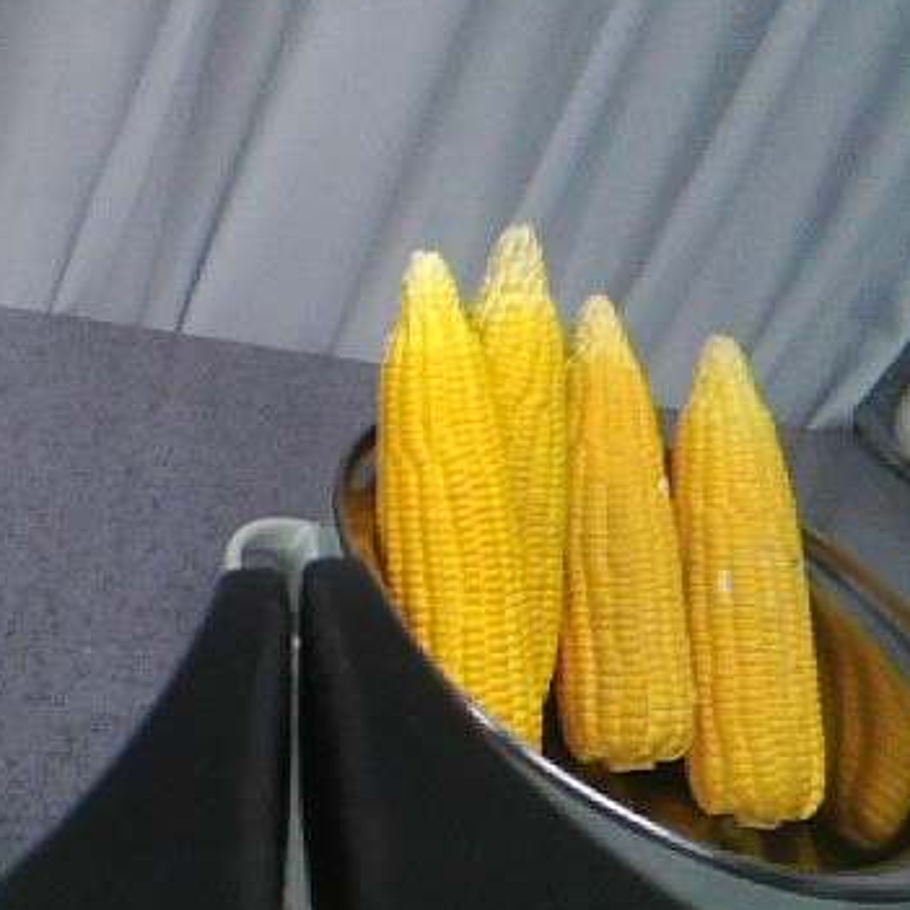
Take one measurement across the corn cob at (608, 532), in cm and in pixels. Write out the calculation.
True size ≈ 18.1 cm
Opposite edges: (586, 302), (632, 769)
Size in the image = √((632 − 586)² + (769 − 302)²) = 469 px
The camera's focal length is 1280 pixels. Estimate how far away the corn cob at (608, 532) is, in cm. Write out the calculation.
Depth = focal length × true size / size in the image = 1280 × 18.1 / 469 = 49.4 cm
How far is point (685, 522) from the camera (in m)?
0.490
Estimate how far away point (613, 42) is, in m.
0.785
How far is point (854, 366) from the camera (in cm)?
100.7
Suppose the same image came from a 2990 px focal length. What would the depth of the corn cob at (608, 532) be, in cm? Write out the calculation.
Depth = focal length × true size / size in the image = 2990 × 18.1 / 469 = 115.4 cm
